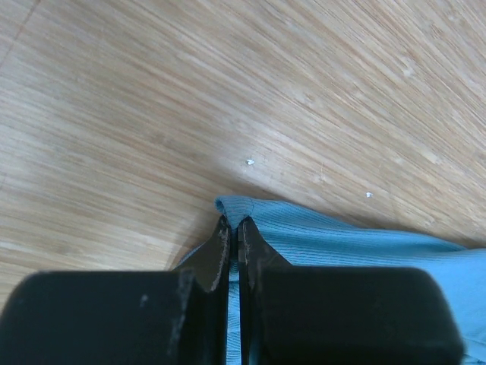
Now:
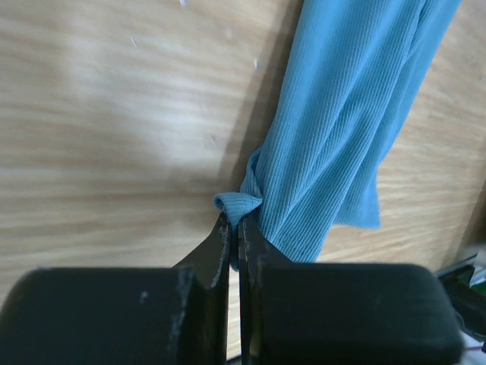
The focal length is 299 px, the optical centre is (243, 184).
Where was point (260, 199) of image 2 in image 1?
moved
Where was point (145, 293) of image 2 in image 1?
on the gripper
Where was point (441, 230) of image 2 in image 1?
out of view
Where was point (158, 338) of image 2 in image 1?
on the gripper
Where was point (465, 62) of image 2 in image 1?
out of view
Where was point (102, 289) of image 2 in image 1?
on the gripper
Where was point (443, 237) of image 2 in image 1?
out of view
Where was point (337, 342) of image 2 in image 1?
on the gripper
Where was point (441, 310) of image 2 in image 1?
on the gripper
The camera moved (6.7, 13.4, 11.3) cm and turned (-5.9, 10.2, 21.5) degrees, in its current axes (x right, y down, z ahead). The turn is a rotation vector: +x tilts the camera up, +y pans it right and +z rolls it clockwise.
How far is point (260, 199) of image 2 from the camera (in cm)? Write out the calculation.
Match in image 1: it moved, so can't triangulate
Estimated depth ≈ 15.8 cm
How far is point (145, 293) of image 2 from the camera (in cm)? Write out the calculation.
Match in image 1: it moves with the camera, so can't triangulate
Estimated depth ≈ 3.2 cm
